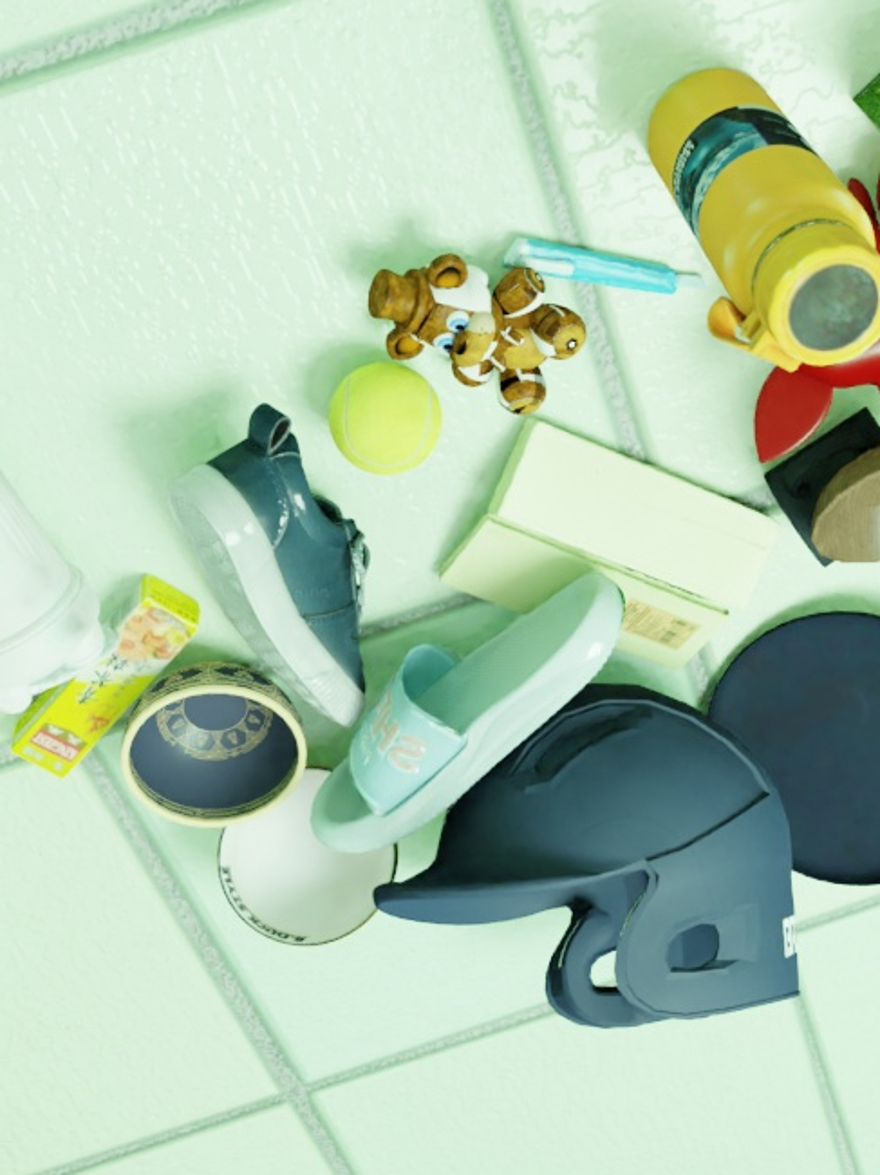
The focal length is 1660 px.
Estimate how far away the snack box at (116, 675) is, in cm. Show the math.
Opposite edges: (180, 590), (30, 764)
Physical span across the line of sight ~ 14.4 cm
Apparent span = sqrt((180 - 30)**2 + (764 - 590)**2) = 230 px
Distance from the camera = focal length * physical span / apparent span = 1660 * 14.4 / 230 = 103.9 cm
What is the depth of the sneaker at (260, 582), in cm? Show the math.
Opposite edges: (192, 468), (354, 724)
Physical span across the line of sight ~ 18.2 cm
Apparent span = sqrt((354 - 192)**2 + (724 - 468)**2) = 303 px
Distance from the camera = focal length * physical span / apparent span = 1660 * 18.2 / 303 = 99.7 cm
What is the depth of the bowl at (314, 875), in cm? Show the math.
Opposite edges: (254, 814), (356, 931)
Physical span across the line of sight ~ 10.4 cm
Apparent span = sqrt((356 - 254)**2 + (931 - 814)**2) = 155 px
Distance from the camera = focal length * physical span / apparent span = 1660 * 10.4 / 155 = 111.4 cm
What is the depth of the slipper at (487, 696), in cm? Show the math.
Opposite edges: (316, 837), (608, 579)
Physical span across the line of sight ~ 24.3 cm
Apparent span = sqrt((608 - 316)**2 + (837 - 579)**2) = 390 px
Distance from the camera = focal length * physical span / apparent span = 1660 * 24.3 / 390 = 103.4 cm
